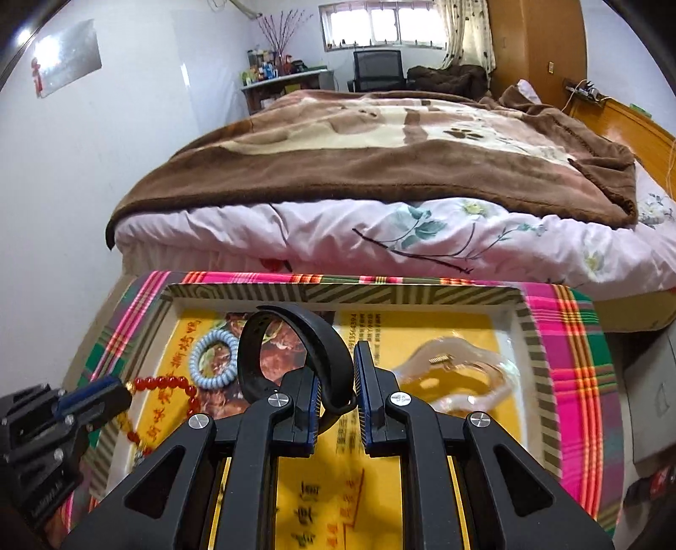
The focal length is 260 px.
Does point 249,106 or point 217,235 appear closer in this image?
point 217,235

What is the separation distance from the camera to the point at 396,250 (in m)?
0.377

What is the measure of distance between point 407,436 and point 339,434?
10.0cm

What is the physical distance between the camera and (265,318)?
0.133 metres

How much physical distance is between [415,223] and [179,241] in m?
0.454

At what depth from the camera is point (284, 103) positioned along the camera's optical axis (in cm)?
114.4

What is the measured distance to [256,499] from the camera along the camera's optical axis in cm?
4.0

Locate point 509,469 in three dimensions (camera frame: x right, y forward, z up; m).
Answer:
(0.047, 0.045, -0.051)

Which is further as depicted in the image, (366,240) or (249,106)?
(249,106)

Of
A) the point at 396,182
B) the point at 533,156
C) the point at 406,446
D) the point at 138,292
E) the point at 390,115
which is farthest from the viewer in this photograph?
the point at 390,115

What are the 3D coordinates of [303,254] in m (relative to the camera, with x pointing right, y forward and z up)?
(-0.052, 0.416, 0.048)

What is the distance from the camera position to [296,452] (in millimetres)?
65

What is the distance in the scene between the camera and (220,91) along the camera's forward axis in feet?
4.819

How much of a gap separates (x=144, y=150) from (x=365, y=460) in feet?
5.387

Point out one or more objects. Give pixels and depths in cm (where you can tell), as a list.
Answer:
- pale blue coiled hair tie (213, 359)
- black rubber wristband (296, 334)
- shallow cardboard box lid (524, 325): 15.5 cm
- brown blanket (380, 160): 51.5 cm

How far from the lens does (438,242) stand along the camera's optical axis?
35.7 cm

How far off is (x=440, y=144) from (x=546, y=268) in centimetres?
43.0

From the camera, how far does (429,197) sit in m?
0.411
